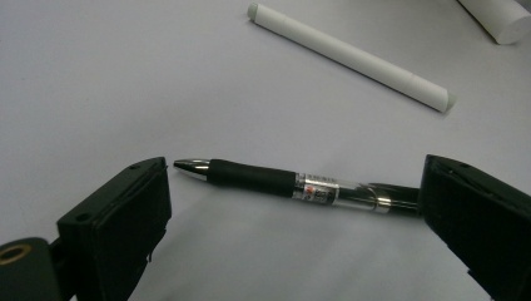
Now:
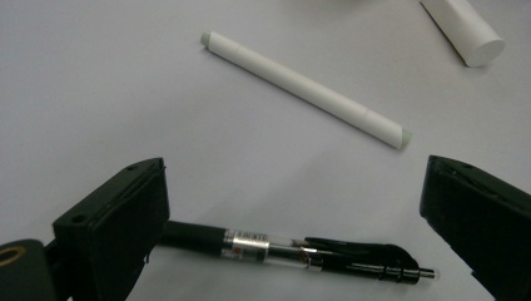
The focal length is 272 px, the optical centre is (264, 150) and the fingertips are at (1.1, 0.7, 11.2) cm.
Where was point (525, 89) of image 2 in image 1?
out of view
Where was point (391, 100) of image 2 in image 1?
[430, 71]
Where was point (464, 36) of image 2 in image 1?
[492, 15]
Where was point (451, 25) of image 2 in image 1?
[479, 6]
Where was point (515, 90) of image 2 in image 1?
out of view
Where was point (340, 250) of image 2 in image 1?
[406, 193]
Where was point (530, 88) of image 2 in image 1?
out of view
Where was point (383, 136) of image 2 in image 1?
[428, 100]
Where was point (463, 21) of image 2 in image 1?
[491, 1]
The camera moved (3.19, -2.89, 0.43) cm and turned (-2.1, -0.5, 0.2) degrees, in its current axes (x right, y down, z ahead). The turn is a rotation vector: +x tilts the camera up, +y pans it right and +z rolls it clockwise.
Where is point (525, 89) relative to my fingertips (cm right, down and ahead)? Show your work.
Same point in image 1: out of view, so can't triangulate
Depth by eye: about 20.0 cm
Right of the camera: about 19.4 cm
Down from the camera: about -4.5 cm
Offset = (right, down, depth) - fingertips = (19.4, -4.5, 20.0) - (1.1, 0.7, 11.2) = (18.3, -5.2, 8.8) cm
Would the fingertips close on that exact spot? no
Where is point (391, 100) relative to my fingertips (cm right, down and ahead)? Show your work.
Same point in image 1: (430, 71)
Lens distortion: small
Without the rotation = (430, 71) rotated by (2.1, 0.5, -0.2) degrees = (435, 59)
Shift in x = 435 - 391 = 44 px
Pixels from centre = 435 - 264 = 171 px
Depth = (focal length * move right - pixels from centre * move ahead) / shift = (272 * 3.19 - 171 * 0.43) / 44 = (867.68 - 73.53) / 44 = 794.15 / 44 = 18.0 cm
Right of the camera = (x - centre x) * depth / focal length = (391 - 264) * 18.0 / 272 = 8.4 cm
Down from the camera = (y - centre y) * depth / focal length = (100 - 150) * 18.0 / 272 = -3.3 cm
Offset = (right, down, depth) - fingertips = (8.4, -3.3, 18.0) - (1.1, 0.7, 11.2) = (7.3, -4.0, 6.8) cm
Would the fingertips close on that exact spot? no
